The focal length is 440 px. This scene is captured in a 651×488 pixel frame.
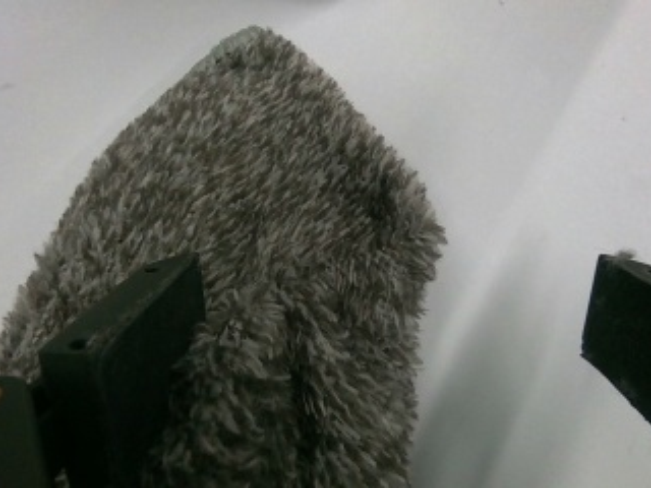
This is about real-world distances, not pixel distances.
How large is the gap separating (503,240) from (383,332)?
0.055m

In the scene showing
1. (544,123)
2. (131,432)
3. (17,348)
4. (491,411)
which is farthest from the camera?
(544,123)

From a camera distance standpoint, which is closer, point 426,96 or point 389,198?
point 389,198

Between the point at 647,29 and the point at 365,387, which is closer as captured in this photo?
the point at 365,387

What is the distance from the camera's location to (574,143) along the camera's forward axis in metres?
0.149

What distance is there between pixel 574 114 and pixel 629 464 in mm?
114

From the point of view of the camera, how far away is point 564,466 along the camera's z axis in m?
0.113

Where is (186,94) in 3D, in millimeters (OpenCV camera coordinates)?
(-40, -43, 130)

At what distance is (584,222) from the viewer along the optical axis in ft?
0.452

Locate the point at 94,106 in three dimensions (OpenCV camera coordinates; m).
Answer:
(-0.079, -0.047, 0.156)

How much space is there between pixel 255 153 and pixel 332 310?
5.6 cm

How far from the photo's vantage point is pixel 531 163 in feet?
0.479

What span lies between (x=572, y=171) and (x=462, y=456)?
99mm

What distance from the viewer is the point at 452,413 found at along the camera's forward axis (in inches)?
4.67

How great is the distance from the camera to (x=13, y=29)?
6.67 inches

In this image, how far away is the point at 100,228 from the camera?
0.111 meters

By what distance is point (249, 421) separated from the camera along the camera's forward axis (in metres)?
0.070

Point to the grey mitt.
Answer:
(261,275)
